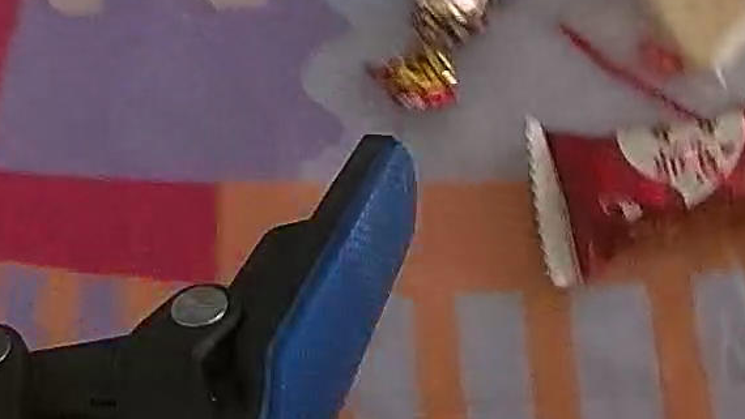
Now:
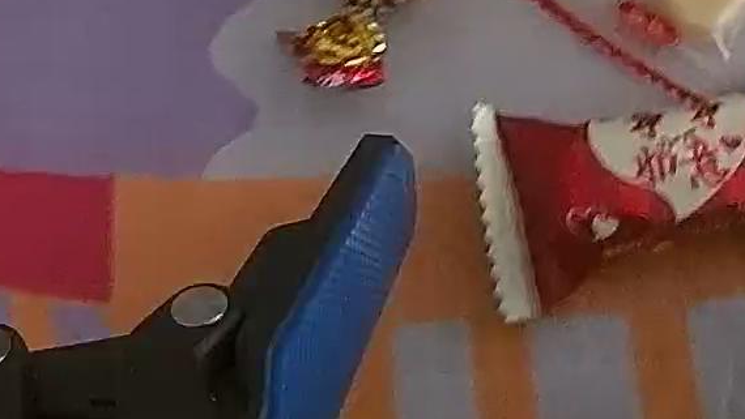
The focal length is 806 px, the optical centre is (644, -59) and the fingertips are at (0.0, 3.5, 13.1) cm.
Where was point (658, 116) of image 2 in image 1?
[669, 128]
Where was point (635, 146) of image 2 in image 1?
[654, 150]
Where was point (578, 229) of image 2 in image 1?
[610, 214]
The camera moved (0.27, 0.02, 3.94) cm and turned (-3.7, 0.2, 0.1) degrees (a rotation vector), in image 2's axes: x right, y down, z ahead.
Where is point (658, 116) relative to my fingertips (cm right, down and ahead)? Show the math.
Same point in image 1: (669, 128)
Lens distortion: small
With the camera's turn undone = (669, 128) rotated by (3.7, -0.2, -0.1) degrees = (666, 74)
Disparity in y = 74 - 116 = -42 px
Pixels from centre = 74 - (-59) = 133 px
Depth = (focal length * move down - pixels from centre * move ahead) / disparity = (806 * 0.02 - 133 * 3.94) / (-42) = (16.12 - 524.02) / (-42) = -507.9 / (-42) = 12.1 cm
Right of the camera = (x - centre x) * depth / focal length = (658 - 644) * 12.1 / 806 = 0.2 cm
Down from the camera = (y - centre y) * depth / focal length = (116 - (-59)) * 12.1 / 806 = 2.6 cm
Offset = (right, down, depth) - fingertips = (0.2, 2.6, 12.1) - (0.0, 3.5, 13.1) = (0.2, -0.9, -1.0) cm
Is that point where the fingertips would close? maybe
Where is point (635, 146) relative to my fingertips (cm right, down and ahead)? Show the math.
Same point in image 1: (654, 150)
Lens distortion: small
With the camera's turn undone = (654, 150) rotated by (3.7, -0.2, -0.1) degrees = (651, 95)
Disparity in y = 95 - 146 = -51 px
Pixels from centre = 95 - (-59) = 154 px
Depth = (focal length * move down - pixels from centre * move ahead) / disparity = (806 * 0.02 - 154 * 3.94) / (-51) = (16.12 - 606.76) / (-51) = -590.64 / (-51) = 11.6 cm
Right of the camera = (x - centre x) * depth / focal length = (635 - 644) * 11.6 / 806 = -0.1 cm
Down from the camera = (y - centre y) * depth / focal length = (146 - (-59)) * 11.6 / 806 = 3.0 cm
Offset = (right, down, depth) - fingertips = (-0.1, 3.0, 11.6) - (0.0, 3.5, 13.1) = (-0.1, -0.5, -1.5) cm
Is that point where the fingertips would close? yes
